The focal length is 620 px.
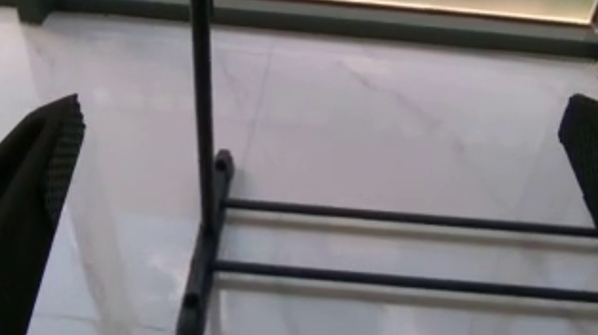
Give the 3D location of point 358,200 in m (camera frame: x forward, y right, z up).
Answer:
(1.202, 0.111, -0.062)

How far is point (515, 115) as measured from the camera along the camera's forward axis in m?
1.430

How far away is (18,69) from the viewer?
1.423 m

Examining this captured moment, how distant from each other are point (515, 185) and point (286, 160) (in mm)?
457

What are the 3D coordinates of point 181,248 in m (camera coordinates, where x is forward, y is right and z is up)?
(1.085, -0.207, -0.140)

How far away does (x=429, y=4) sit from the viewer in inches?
64.74

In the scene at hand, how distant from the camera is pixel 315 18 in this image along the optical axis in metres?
1.598

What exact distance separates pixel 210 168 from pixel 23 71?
73.3cm

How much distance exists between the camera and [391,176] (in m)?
1.256

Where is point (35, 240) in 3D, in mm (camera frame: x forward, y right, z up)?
(179, -77, -21)

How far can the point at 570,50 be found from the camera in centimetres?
161.2

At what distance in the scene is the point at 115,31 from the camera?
5.181 ft

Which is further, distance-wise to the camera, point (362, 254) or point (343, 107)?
point (343, 107)

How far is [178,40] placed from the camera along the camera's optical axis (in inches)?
61.45

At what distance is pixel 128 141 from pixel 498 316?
2.542 feet

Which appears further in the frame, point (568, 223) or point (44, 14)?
point (44, 14)

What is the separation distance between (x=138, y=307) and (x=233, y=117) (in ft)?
1.662

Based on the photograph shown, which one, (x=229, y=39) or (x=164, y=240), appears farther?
(x=229, y=39)

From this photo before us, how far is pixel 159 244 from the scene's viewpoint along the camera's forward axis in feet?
3.566

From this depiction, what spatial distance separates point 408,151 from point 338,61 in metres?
0.349

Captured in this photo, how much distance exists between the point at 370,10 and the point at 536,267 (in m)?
0.813
